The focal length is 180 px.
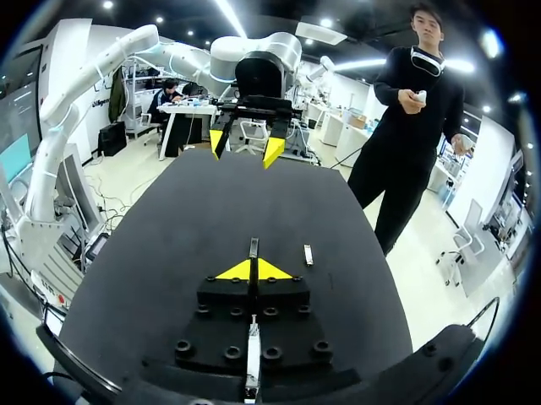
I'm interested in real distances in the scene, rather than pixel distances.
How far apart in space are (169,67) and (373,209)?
2.333 meters

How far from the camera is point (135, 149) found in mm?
2413

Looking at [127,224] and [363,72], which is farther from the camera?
[363,72]

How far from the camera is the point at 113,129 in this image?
6.952ft

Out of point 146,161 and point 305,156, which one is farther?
point 305,156

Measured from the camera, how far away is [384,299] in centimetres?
25.8

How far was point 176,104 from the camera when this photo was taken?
1.906 m

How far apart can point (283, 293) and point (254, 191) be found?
0.445m

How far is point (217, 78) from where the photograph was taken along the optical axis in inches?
14.02

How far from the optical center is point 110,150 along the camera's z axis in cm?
216.7

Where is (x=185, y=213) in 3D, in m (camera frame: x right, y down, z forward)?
(-0.182, 0.041, 0.407)

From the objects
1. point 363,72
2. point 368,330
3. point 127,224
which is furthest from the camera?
point 363,72

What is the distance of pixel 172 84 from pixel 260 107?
2788 millimetres

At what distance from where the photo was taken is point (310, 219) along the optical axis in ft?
1.451

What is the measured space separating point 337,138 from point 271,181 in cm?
364.3

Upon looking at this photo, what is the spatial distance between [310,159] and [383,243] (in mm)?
1925

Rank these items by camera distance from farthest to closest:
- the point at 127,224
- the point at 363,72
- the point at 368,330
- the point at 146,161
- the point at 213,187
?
the point at 363,72 → the point at 146,161 → the point at 213,187 → the point at 127,224 → the point at 368,330

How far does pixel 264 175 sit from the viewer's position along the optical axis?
1.951ft

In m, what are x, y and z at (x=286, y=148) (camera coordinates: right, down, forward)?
(0.372, -0.699, 2.519)

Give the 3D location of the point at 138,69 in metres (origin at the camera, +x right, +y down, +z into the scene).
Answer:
(-2.466, -2.578, 2.256)

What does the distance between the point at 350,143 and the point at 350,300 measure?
9.769ft

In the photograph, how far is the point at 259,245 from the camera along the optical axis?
0.360 meters

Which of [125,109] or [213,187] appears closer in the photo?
[213,187]
